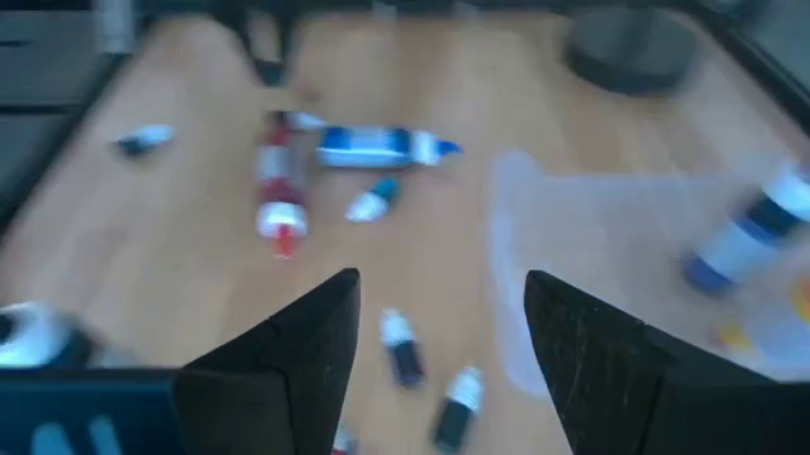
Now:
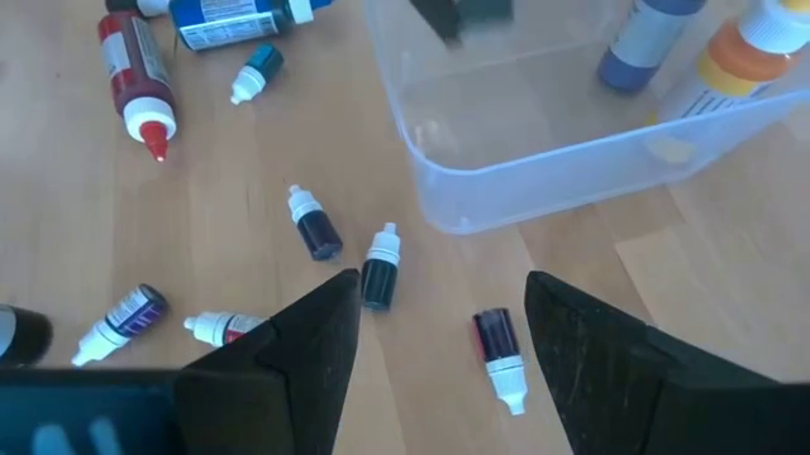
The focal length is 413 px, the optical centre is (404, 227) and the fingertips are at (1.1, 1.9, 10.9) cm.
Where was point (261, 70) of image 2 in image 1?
[385, 198]
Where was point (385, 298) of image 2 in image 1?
[457, 440]
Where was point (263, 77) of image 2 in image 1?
[386, 205]
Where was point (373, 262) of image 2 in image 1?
[453, 403]
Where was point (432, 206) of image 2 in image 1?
[509, 356]
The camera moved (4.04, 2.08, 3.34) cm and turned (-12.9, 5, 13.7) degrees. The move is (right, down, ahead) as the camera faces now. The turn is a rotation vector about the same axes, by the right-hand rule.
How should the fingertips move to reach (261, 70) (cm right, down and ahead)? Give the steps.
Match in image 1: (385, 198)
Lens distortion: small
Without the rotation = (385, 198) rotated by (12.9, -5, -13.7) degrees = (329, 112)
Shift in x = 329 - 261 = 68 px
Pixels from centre = 329 - 404 = -75 px
Depth = (focal length * move right - pixels from centre * move ahead) / shift = (413 * 4.04 - (-75) * 3.34) / 68 = (1668.52 - (-250.5)) / 68 = 1919.02 / 68 = 28.2 cm
Right of the camera ~ -9.9 cm
Down from the camera ~ -10.9 cm
From the fingertips = (right, down, depth) - fingertips = (-9.9, -10.9, 28.2) - (1.1, 1.9, 10.9) = (-11.0, -12.8, 17.3) cm
Between the fingers? no
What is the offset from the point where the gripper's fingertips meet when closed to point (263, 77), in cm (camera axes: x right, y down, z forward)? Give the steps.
Match in image 1: (386, 205)
Lens distortion: small
Without the rotation = (386, 205) rotated by (12.9, -5, -13.7) degrees = (332, 119)
Shift in x = 332 - 263 = 69 px
Pixels from centre = 332 - 404 = -72 px
Depth = (focal length * move right - pixels from centre * move ahead) / shift = (413 * 4.04 - (-72) * 3.34) / 69 = (1668.52 - (-240.48)) / 69 = 1909 / 69 = 27.7 cm
Right of the camera = (x - centre x) * depth / focal length = (263 - 404) * 27.7 / 413 = -9.5 cm
Down from the camera = (y - centre y) * depth / focal length = (77 - 227) * 27.7 / 413 = -10.1 cm
From the fingertips = (right, down, depth) - fingertips = (-9.5, -10.1, 27.7) - (1.1, 1.9, 10.9) = (-10.6, -12.0, 16.8) cm
Between the fingers? no
